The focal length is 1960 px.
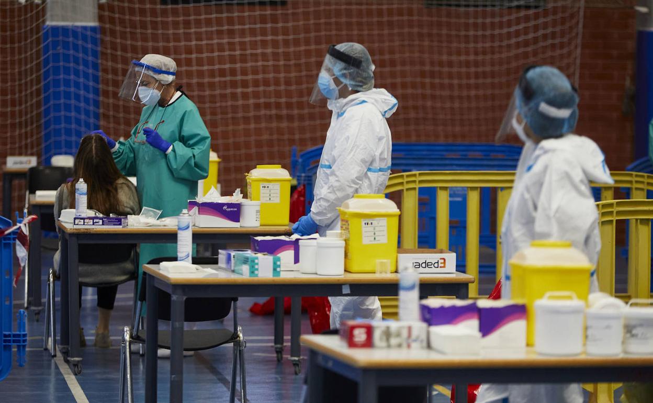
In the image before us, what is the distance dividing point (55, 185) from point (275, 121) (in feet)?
18.7

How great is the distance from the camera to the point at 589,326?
201 inches

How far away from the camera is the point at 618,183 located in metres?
11.6

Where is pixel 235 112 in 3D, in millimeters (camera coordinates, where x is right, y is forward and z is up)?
(-996, 21452, 973)

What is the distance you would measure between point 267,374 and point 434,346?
5.62 m

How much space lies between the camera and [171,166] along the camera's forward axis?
36.2 ft

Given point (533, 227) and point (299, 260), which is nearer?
point (533, 227)

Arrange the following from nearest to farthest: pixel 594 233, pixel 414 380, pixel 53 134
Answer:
pixel 414 380
pixel 594 233
pixel 53 134

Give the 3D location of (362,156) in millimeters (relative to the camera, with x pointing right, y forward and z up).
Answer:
(159, 8655, 198)

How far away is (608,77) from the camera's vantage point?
2209 cm

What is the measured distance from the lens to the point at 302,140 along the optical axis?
21.7m

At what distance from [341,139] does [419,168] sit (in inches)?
313

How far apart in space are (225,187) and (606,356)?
1649 centimetres

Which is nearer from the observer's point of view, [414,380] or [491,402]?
[414,380]

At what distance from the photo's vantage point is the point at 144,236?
32.9 feet

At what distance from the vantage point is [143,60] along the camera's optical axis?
36.2ft

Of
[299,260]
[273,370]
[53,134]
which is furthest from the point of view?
[53,134]

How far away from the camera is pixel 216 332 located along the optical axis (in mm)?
8740

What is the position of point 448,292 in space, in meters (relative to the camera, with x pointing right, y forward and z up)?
(0.46, 7.41, -0.34)

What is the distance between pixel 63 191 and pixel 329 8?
412 inches

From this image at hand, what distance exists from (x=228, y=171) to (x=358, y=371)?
16576mm

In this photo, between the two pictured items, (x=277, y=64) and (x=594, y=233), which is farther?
(x=277, y=64)

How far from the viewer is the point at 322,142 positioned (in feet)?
71.5
